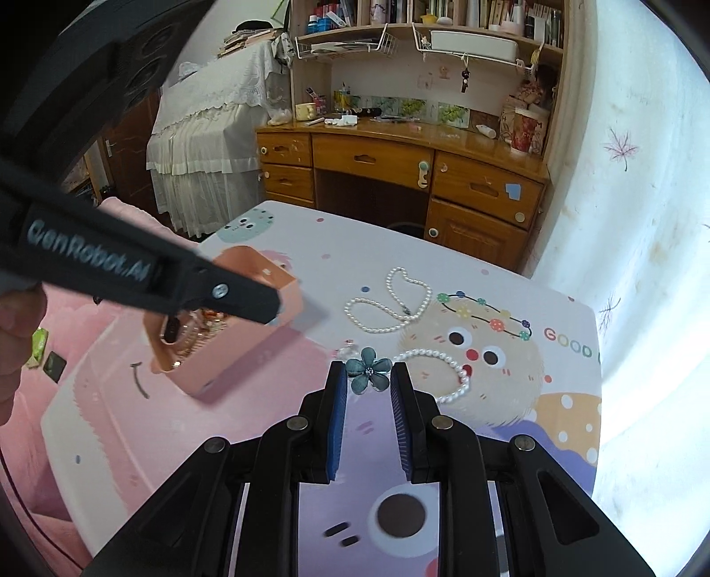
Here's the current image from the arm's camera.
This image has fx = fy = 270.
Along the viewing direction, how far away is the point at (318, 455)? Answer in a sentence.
The point at (318, 455) sits about 0.070 m away.
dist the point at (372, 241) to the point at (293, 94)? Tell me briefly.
About 1.186 m apart.
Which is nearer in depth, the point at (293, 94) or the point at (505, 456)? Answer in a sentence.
I'd say the point at (505, 456).
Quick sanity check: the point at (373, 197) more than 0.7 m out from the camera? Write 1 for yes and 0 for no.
1
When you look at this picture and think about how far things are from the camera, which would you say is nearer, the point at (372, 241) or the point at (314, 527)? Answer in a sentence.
The point at (314, 527) is nearer.
